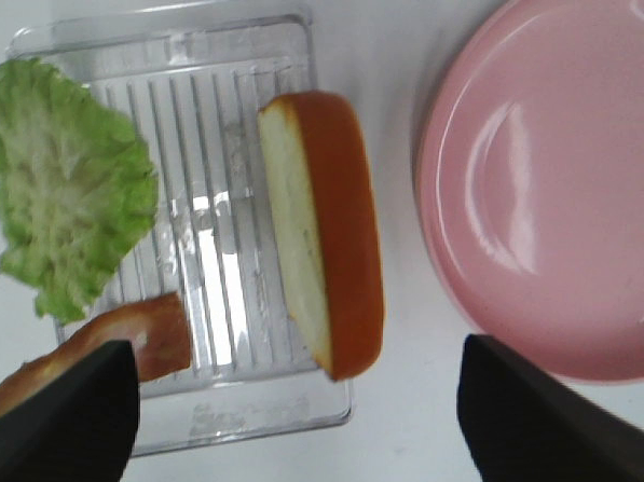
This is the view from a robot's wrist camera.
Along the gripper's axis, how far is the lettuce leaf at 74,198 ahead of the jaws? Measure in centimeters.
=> 15.1 centimeters.
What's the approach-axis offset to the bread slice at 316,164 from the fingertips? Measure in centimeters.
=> 5.1 centimeters.
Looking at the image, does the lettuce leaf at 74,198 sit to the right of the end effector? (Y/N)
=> N.
